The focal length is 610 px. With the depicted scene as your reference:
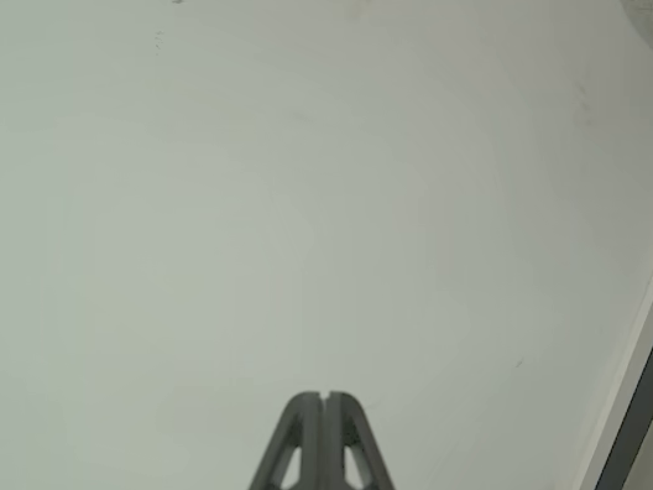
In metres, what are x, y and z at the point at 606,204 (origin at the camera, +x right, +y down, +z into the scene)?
(0.287, -0.041, 0.639)

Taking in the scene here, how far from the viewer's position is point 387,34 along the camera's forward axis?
58.0 cm

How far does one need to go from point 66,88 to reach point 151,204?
122 mm

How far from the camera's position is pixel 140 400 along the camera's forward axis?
2.273 feet

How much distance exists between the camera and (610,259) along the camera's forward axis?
65.9 cm

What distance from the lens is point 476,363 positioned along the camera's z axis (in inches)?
27.27

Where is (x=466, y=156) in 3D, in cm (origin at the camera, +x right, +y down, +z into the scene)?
(13.6, -8.4, 61.7)

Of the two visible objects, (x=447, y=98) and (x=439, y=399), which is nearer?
(x=447, y=98)

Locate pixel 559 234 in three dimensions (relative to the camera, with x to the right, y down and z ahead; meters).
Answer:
(0.243, -0.011, 0.646)

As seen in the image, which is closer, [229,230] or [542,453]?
[229,230]

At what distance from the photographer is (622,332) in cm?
68.8

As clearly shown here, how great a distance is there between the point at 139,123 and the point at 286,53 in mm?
149

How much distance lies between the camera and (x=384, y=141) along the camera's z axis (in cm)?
60.9

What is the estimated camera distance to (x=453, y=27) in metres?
0.581

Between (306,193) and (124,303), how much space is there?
227 mm

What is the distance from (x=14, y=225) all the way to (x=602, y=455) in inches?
28.74

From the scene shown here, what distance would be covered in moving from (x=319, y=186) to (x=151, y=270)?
0.195 meters

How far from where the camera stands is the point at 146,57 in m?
0.578

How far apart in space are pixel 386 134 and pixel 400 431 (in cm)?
35.0

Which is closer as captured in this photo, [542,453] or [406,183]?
[406,183]

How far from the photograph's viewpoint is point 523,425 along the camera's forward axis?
0.724 metres
